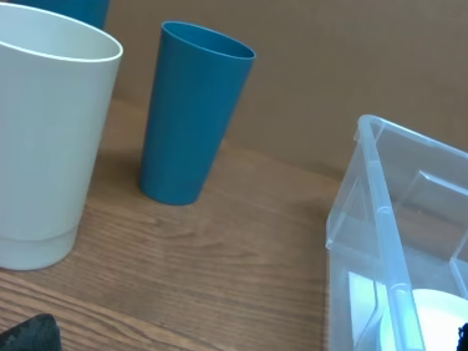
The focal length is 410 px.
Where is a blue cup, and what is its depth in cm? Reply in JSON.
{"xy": [203, 66], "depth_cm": 34.0}
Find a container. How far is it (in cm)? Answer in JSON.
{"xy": [463, 245], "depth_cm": 51.4}
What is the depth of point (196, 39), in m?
0.403
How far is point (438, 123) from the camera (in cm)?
57.6
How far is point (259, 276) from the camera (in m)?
0.373
